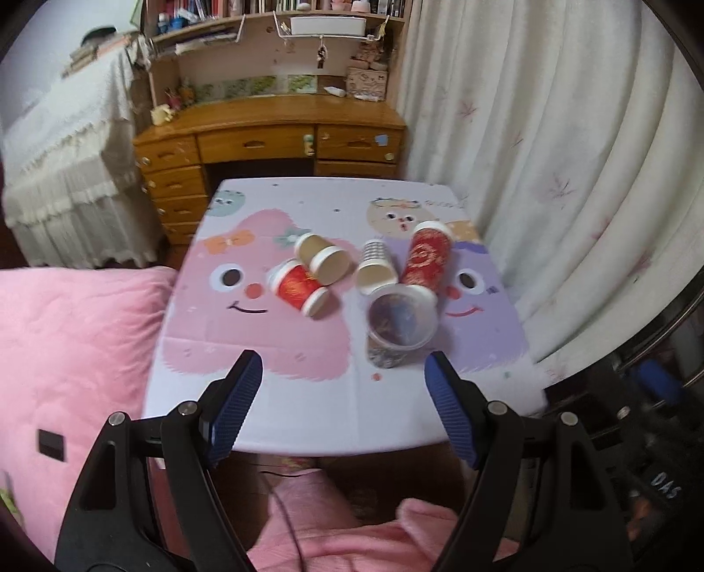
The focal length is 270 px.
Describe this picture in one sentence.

A two-fingered gripper faces a white table with cartoon faces on it and several cups on top, with a wooden desk behind, a pink-covered surface on the left and a pale curtain on the right.

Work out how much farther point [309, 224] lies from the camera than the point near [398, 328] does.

~20.8cm

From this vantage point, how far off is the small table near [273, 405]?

~36.2cm

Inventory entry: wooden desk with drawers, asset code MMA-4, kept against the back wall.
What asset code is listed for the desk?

Asset code MMA-4

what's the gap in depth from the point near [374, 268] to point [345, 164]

~66.3cm

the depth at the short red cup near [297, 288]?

~43.0cm

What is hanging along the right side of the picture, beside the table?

It is a long, pale curtain with a faint floral pattern.

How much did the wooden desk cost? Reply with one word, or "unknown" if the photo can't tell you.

Unknown

